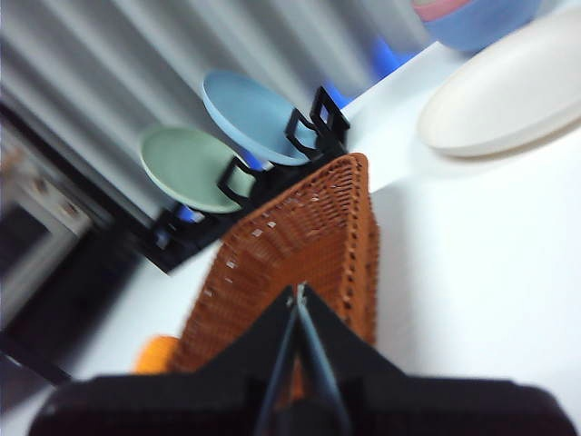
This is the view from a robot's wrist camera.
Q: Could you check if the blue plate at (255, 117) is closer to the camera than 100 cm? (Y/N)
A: Y
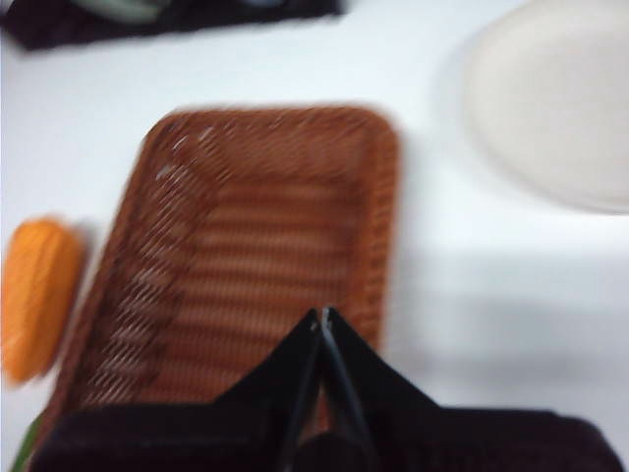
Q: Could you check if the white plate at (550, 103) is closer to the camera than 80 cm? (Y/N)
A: Y
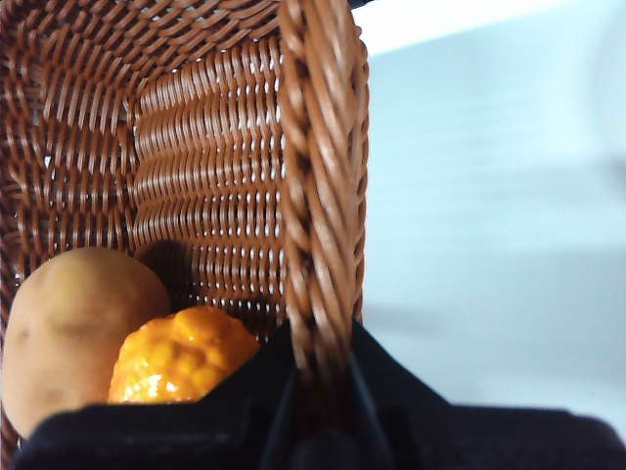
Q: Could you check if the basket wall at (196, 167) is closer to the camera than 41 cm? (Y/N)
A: Y
